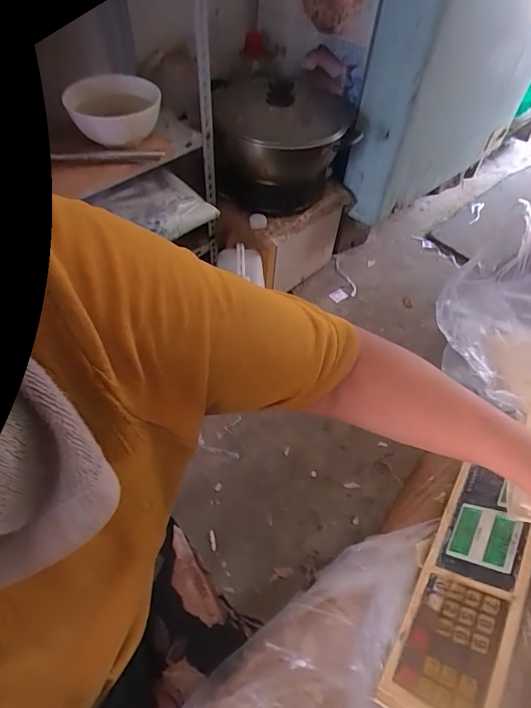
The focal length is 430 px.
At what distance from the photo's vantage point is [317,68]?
1108mm

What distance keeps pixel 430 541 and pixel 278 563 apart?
1.662ft

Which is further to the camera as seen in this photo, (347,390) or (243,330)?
(347,390)

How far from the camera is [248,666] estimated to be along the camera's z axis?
431 mm

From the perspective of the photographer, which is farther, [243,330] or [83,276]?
[243,330]

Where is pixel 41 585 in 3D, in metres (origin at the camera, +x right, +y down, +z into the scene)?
(-0.132, 0.136, 0.251)

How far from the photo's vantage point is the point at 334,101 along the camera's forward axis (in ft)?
3.74

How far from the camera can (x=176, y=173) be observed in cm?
96.3

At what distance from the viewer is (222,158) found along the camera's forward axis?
1.06 metres

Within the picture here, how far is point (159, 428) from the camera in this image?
0.26 meters

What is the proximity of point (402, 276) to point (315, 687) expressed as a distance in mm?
1253

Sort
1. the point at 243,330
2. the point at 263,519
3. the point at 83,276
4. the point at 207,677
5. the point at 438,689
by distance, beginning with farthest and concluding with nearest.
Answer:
the point at 263,519, the point at 207,677, the point at 438,689, the point at 243,330, the point at 83,276

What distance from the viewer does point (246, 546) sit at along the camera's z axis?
923 mm

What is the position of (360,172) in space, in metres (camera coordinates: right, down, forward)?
(0.262, -0.504, 1.183)

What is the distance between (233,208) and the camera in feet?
3.68

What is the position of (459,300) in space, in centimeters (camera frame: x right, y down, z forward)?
(28.9, -8.0, 63.7)

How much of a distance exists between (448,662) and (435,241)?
1.45 m

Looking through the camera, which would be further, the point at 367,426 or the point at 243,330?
the point at 367,426

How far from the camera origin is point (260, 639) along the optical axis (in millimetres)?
443

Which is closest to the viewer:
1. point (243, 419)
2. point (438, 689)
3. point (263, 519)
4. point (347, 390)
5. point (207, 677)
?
point (347, 390)

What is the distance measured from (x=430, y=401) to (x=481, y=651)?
0.786ft

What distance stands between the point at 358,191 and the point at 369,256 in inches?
12.35

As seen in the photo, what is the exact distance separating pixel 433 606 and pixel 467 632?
0.04m
